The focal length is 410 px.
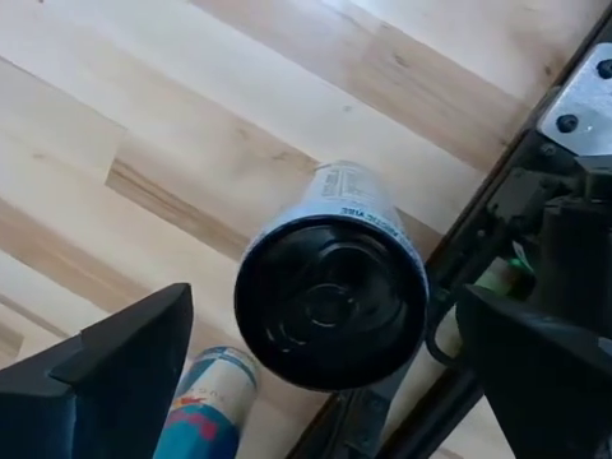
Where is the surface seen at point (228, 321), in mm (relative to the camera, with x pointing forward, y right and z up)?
(299, -56, -67)

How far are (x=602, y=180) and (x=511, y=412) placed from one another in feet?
0.268

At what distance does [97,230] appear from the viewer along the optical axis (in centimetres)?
29.0

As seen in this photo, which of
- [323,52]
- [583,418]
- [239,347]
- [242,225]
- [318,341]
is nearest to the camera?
[583,418]

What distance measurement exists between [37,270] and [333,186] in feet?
0.881

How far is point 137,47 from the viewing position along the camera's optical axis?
253 mm

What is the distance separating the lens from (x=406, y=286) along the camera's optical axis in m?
0.113

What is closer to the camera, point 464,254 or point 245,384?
point 464,254

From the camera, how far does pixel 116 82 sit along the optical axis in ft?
0.852

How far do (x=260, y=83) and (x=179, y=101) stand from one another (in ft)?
0.177

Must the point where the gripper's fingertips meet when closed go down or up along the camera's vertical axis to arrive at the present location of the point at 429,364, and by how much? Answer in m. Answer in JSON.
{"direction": "down", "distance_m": 0.072}

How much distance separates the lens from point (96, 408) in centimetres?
6.1

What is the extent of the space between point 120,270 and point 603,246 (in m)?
0.283

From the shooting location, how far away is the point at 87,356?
0.064 m

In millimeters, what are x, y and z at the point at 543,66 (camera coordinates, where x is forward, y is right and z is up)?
(234, 131, 90)

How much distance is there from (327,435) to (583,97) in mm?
257

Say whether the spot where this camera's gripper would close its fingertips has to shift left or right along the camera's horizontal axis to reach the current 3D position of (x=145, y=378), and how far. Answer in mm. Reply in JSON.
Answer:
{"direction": "left", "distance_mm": 36}

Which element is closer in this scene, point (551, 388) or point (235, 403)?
point (551, 388)

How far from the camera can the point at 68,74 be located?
0.262 m

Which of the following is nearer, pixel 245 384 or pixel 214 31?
pixel 214 31

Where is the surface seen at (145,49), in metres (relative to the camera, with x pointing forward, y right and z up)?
(0.253, -0.099, 0.112)

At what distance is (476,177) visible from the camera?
254mm

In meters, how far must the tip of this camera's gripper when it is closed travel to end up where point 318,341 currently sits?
0.016

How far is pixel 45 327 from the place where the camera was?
31.7 centimetres

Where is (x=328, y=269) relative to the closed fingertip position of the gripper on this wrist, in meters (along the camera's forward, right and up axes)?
(0.004, 0.001, 0.008)

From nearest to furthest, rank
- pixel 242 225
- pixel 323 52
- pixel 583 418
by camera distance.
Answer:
pixel 583 418 < pixel 323 52 < pixel 242 225

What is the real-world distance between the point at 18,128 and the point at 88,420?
0.289m
